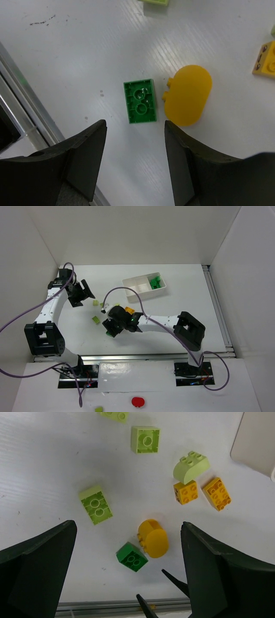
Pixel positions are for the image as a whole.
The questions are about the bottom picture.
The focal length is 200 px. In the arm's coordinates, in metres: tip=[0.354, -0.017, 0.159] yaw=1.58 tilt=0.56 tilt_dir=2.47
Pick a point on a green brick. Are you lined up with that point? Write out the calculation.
Green brick: pixel (131, 557)
Where the gripper would land: (88, 469)
Offset right in the picture ~ 0.058 m
Offset up in the picture ~ -0.156 m
Picture right, in the arm's axes = (cos(yaw), sin(yaw)) = (cos(1.58), sin(1.58)) = (-0.009, 1.000)
Picture up, in the arm's axes = (-sin(yaw), cos(yaw)) = (-1.000, -0.009)
Move = offset right * picture right + offset up * picture up = 0.058 * (-0.009, 1.000) + (-0.156) * (-1.000, -0.009) = (0.155, 0.059) m
New position = tip + move = (0.354, -0.017) + (0.155, 0.059) = (0.509, 0.042) m
Distance to move = sqrt(0.155**2 + 0.059**2) = 0.166 m
Lined up (within 0.02 m)? 0.166 >= 0.02, so no
